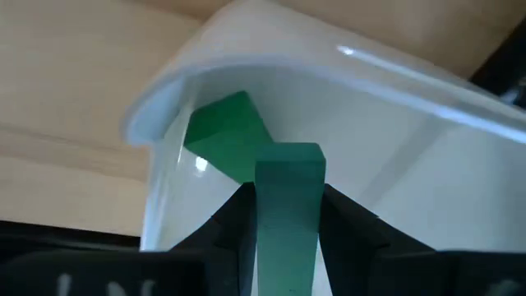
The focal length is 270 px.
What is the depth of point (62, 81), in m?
0.13
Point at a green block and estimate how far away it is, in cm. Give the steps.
Location: (227, 132)
Edge pixels: (211, 164), (252, 103)
Size in pixels = √((252 − 211)² + (164 − 103)²) = 73 px
Physical size ≈ 3.8 cm
Distance from the camera = focal length × physical size / size in pixels = 270 × 3.8 / 73 = 14.1 cm
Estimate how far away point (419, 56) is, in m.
0.13
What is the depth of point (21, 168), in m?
0.16
